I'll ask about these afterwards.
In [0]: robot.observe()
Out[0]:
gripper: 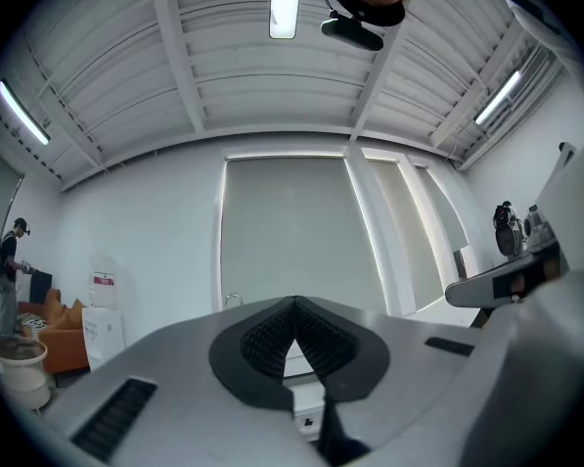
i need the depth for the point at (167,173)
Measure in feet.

4.3 feet

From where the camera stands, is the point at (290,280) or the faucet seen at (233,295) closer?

the faucet seen at (233,295)

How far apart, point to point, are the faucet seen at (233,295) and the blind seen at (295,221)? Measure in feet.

2.8 feet

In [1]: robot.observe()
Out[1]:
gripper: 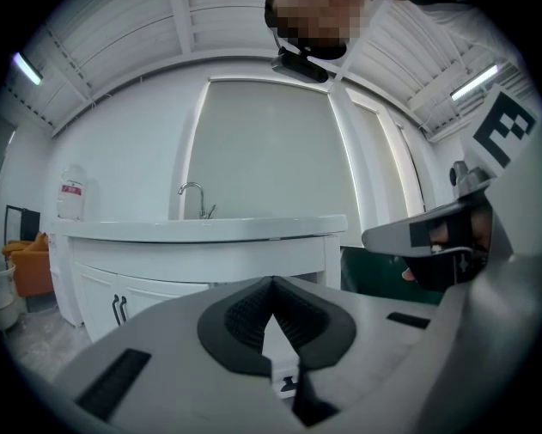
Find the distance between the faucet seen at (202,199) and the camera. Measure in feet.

2.2 feet

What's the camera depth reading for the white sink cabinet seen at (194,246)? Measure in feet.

0.9 feet

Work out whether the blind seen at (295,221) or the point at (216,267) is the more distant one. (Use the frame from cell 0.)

the blind seen at (295,221)

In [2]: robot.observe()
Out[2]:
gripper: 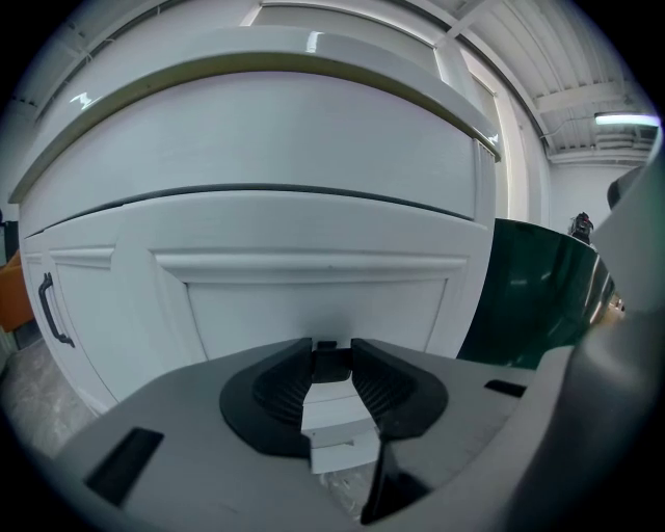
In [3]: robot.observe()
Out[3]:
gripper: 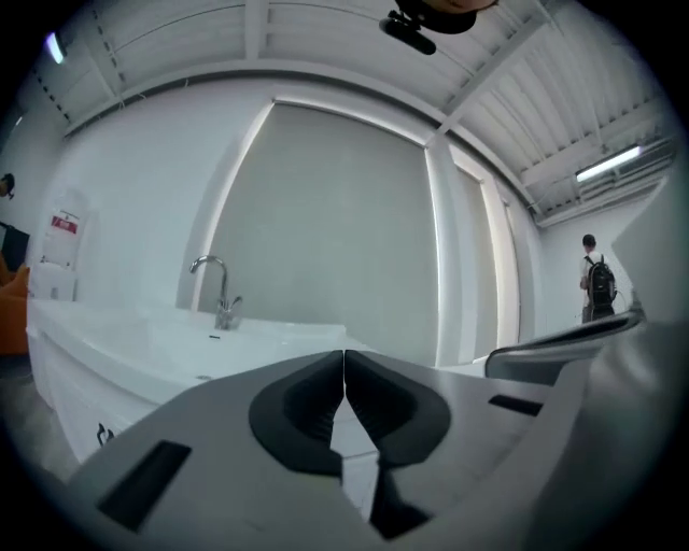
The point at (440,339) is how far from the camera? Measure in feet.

3.4 feet

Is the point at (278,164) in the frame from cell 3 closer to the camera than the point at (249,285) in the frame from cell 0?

yes

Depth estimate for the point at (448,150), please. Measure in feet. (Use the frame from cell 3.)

4.1 feet

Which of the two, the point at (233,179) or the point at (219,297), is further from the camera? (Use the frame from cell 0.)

the point at (233,179)

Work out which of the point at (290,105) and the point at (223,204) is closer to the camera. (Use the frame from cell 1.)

the point at (223,204)

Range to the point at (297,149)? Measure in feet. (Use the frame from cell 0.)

5.3 feet

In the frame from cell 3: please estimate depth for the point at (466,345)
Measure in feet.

3.0 feet

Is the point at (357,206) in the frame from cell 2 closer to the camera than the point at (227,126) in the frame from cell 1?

yes

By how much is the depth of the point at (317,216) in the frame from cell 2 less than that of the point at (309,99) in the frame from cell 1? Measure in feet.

3.6 feet

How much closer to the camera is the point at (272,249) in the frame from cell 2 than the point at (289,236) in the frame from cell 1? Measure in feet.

0.7 feet

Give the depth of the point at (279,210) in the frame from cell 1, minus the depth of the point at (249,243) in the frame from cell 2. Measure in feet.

2.9 feet

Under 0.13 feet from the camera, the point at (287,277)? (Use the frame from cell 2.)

no

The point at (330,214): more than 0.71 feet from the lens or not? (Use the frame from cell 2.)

no

